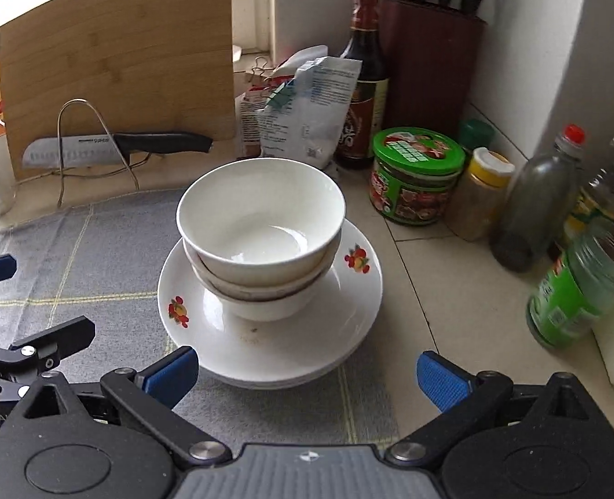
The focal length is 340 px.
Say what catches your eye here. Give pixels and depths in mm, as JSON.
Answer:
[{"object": "tabletop", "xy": [449, 288], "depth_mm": 314}]

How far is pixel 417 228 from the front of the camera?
1.208 feet

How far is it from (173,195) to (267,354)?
0.25 metres

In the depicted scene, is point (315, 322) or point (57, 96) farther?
point (57, 96)

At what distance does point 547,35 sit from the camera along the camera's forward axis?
220 mm

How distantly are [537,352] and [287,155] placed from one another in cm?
35.4

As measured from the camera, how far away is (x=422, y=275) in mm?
323

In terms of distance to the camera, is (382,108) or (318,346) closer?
(318,346)

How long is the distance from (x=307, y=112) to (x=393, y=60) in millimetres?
121

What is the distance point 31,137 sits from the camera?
33.7cm

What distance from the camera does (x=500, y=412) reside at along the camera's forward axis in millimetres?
75

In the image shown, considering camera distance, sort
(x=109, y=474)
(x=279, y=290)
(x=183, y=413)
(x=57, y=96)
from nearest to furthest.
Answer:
(x=109, y=474) → (x=279, y=290) → (x=183, y=413) → (x=57, y=96)

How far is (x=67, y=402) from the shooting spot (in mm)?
61

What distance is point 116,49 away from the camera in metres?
0.32

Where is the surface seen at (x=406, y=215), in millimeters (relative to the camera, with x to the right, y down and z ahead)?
(107, -37, 359)

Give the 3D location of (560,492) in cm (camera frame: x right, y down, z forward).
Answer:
(3.9, 3.6, 3.1)

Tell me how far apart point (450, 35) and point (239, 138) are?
0.30 meters

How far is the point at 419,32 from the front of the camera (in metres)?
0.31
